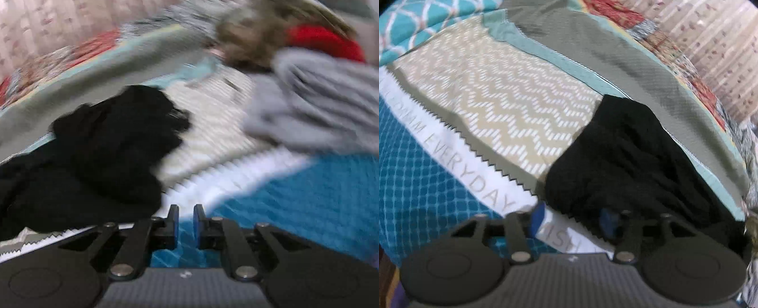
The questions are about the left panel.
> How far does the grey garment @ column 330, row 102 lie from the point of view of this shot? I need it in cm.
about 21.0 centimeters
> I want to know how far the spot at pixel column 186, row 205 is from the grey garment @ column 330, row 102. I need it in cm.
about 21.2 centimeters
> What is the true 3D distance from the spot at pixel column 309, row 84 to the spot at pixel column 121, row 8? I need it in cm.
about 130.7 centimeters
